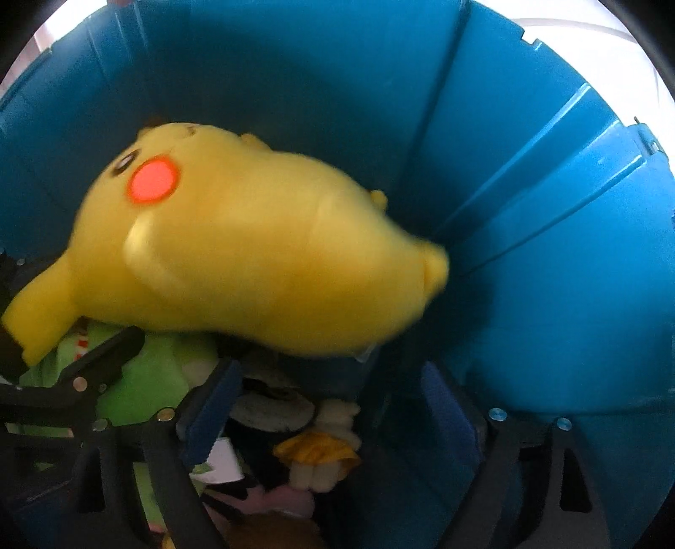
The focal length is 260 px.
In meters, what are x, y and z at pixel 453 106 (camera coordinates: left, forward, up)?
(-0.067, 0.108, 0.102)

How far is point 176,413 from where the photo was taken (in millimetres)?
72

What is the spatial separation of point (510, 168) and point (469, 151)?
29 mm

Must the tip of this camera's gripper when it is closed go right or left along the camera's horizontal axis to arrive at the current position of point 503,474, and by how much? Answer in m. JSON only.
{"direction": "right", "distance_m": 0.046}

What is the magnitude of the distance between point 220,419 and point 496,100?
0.197 m

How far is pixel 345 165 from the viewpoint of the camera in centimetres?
17.8

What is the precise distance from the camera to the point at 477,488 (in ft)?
0.145

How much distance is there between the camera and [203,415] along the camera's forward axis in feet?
0.250

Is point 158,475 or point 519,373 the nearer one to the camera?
point 158,475

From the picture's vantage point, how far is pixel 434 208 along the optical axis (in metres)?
0.178

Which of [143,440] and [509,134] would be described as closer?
[143,440]

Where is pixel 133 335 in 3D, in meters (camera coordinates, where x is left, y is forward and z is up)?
(0.097, 0.098, -0.023)

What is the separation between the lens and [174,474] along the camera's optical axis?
0.156ft

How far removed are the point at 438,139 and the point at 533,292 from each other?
0.105m

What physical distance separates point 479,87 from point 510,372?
14.4 centimetres

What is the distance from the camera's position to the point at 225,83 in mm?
129

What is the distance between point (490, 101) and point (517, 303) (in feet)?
0.349

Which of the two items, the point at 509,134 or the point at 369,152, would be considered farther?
the point at 369,152

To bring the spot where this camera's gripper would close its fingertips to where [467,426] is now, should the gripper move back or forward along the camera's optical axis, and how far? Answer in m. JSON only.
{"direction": "back", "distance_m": 0.058}

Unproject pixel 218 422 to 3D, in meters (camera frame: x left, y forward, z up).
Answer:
(0.045, 0.086, -0.053)

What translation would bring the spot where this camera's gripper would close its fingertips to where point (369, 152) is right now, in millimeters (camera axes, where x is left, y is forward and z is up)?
(-24, 32, 131)

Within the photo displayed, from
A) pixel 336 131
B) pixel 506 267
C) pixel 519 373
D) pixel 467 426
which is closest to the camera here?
pixel 467 426

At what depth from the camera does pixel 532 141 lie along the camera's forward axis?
0.288ft

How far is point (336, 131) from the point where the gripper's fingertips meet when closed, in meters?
0.144

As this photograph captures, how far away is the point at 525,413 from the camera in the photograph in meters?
0.083

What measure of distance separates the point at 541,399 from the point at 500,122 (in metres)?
0.137

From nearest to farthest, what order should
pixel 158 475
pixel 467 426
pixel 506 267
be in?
1. pixel 158 475
2. pixel 467 426
3. pixel 506 267
